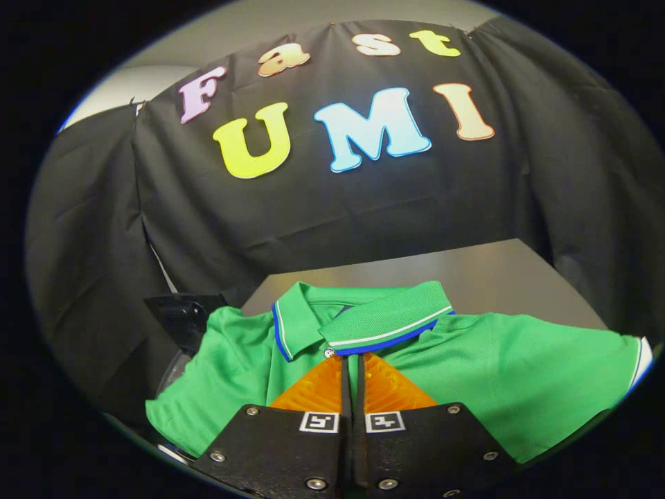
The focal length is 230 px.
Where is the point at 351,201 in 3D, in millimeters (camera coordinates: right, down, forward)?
(60, -181, 726)

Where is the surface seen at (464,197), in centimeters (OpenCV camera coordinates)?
(43.4, -20.5, 65.0)

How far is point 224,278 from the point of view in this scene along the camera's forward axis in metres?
0.834

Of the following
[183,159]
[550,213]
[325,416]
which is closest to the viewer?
[325,416]

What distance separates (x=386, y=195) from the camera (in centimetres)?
69.9

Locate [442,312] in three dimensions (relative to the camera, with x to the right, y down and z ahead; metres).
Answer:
(0.083, 0.055, 0.152)

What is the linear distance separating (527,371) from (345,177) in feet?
2.386

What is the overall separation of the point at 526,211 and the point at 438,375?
2.763 ft

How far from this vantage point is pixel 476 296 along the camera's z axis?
0.624 ft

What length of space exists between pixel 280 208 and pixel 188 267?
48.6cm

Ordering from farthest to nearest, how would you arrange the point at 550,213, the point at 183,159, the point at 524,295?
the point at 183,159, the point at 550,213, the point at 524,295

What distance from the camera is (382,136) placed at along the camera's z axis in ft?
2.090

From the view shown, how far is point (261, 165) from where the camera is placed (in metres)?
0.725

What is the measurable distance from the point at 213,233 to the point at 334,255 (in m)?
0.473

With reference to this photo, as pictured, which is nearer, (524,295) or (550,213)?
(524,295)

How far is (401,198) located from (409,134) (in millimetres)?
254

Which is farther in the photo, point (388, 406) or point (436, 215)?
point (436, 215)

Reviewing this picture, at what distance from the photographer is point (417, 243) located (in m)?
0.732

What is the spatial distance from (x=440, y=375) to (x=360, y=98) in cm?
84.1

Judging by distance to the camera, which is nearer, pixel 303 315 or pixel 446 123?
pixel 303 315

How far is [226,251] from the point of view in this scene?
2.636 feet

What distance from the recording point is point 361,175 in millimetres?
695

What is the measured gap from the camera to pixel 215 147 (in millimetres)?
708
